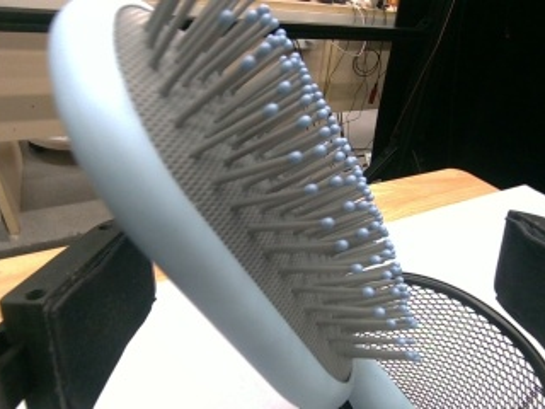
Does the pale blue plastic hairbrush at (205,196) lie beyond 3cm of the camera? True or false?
True

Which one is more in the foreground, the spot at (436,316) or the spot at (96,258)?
spot at (96,258)

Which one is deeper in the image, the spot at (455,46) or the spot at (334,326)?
spot at (455,46)

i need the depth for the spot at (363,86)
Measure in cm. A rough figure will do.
157

